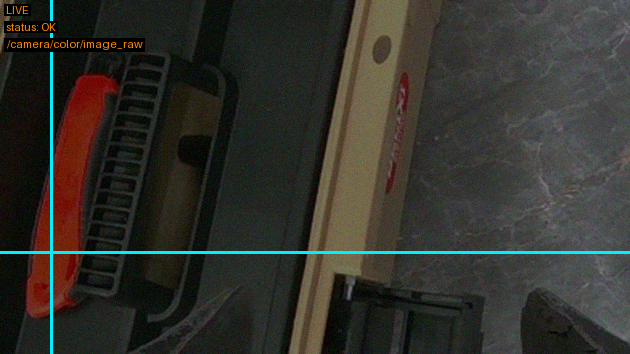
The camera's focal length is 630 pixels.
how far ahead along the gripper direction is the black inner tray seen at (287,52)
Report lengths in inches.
8.7 in.

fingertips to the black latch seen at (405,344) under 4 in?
No.

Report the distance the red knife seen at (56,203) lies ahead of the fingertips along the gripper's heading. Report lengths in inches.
6.1 in.

